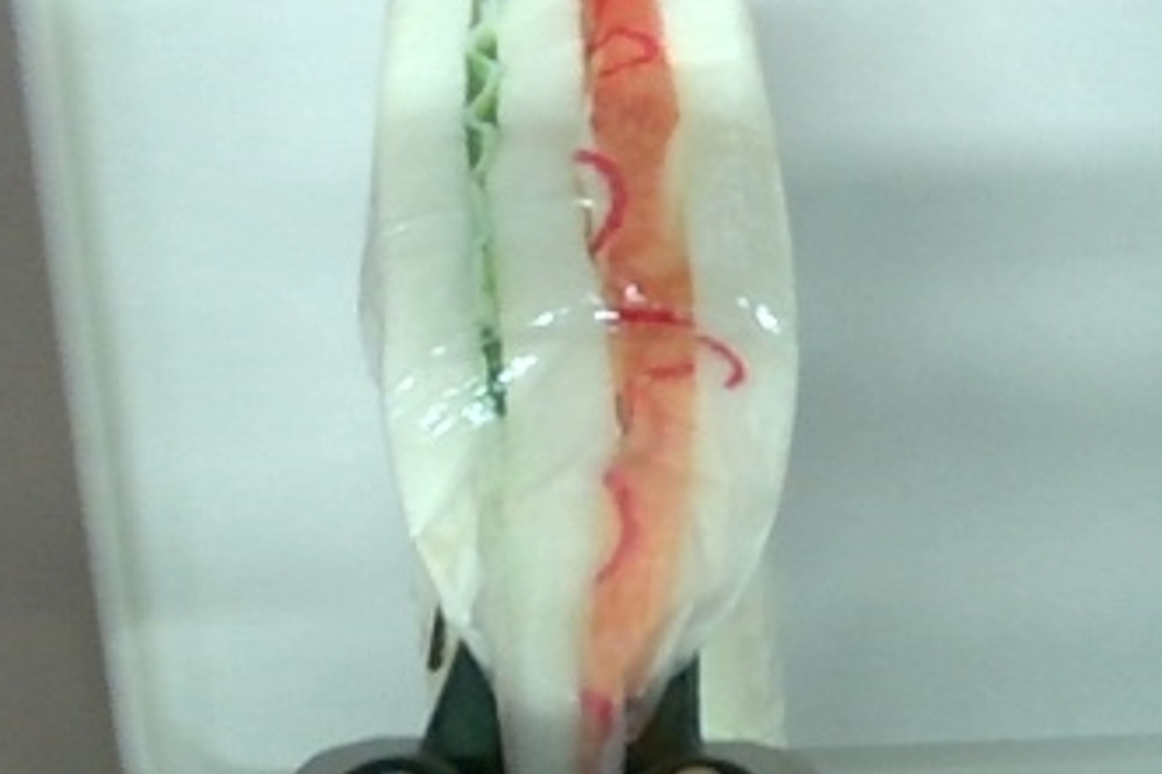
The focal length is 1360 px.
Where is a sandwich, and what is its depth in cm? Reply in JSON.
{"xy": [582, 351], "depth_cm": 14.0}
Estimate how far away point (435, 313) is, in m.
0.144
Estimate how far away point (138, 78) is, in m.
0.328
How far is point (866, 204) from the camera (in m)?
0.340
